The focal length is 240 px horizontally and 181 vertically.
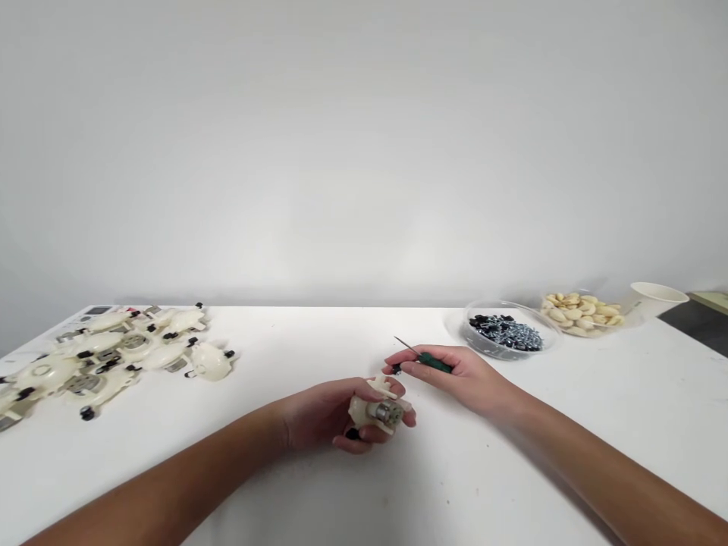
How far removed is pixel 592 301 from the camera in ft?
1.578

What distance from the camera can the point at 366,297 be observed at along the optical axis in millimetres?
596

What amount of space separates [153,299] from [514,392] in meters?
0.774

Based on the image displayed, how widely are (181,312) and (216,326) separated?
0.074m

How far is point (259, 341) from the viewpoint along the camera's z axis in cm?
41.3

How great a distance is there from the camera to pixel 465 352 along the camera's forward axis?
292 millimetres

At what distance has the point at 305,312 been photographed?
0.492 m

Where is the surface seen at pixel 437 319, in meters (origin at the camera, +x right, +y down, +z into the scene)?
(0.144, 0.123, 0.493)

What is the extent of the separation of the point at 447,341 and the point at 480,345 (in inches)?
2.04

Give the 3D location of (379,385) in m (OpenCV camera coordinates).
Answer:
(0.017, 0.176, 0.285)

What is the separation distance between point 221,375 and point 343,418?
19.9 centimetres

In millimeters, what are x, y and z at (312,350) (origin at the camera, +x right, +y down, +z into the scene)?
(-88, 176, 398)

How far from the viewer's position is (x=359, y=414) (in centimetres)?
25.8

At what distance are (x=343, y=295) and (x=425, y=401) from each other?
0.322 metres

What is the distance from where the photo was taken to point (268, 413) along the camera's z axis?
25.2 centimetres

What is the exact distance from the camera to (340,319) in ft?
1.537

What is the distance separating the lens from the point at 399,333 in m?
0.449
